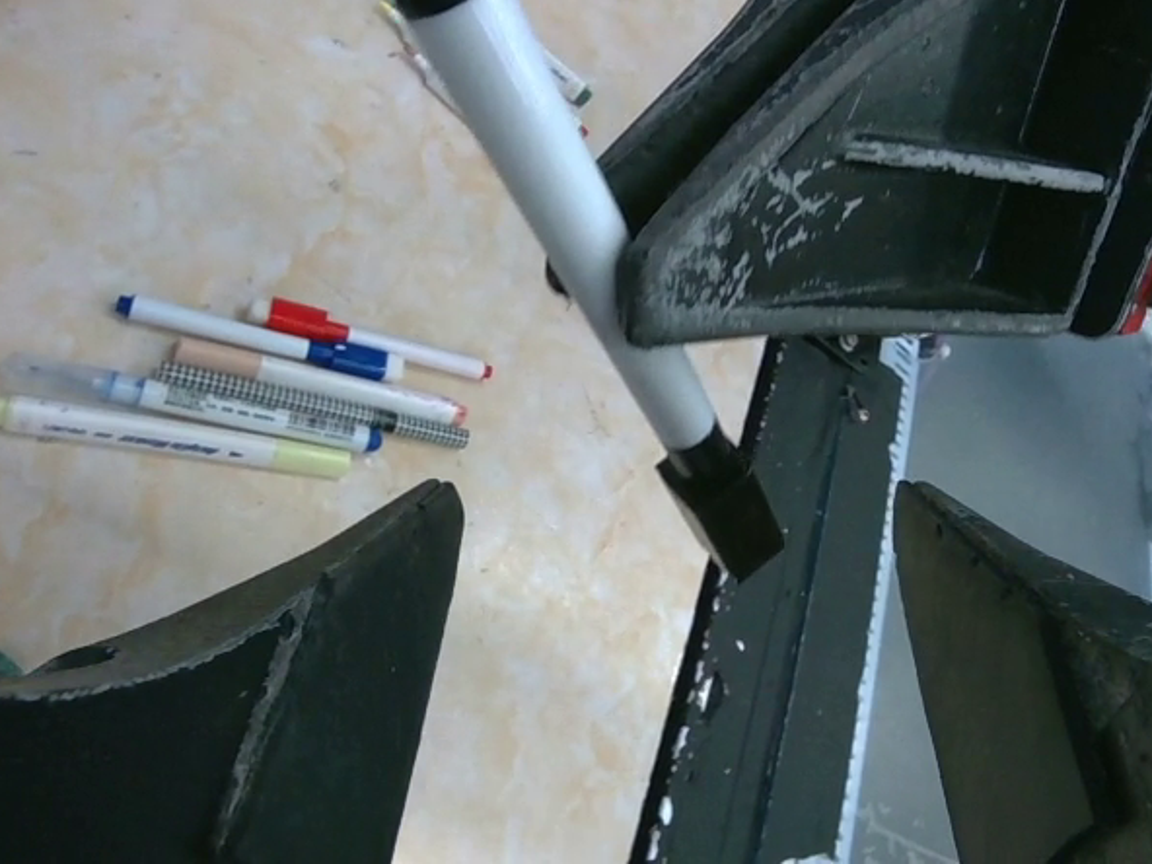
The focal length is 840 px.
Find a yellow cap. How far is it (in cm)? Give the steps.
Pixel: (300, 460)
Edges: (274, 454), (349, 467)
Size in pixels = sqrt((349 - 274)^2 + (467 - 454)^2) = 76 px
Real size: about 2.9 cm
Depth = focal length * real size / size in pixels = 840 * 2.9 / 76 = 32.1 cm
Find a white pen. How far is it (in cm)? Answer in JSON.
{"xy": [32, 376], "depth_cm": 30.0}
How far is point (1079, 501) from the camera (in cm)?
73.5
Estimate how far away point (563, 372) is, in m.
0.449
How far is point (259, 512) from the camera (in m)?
0.336
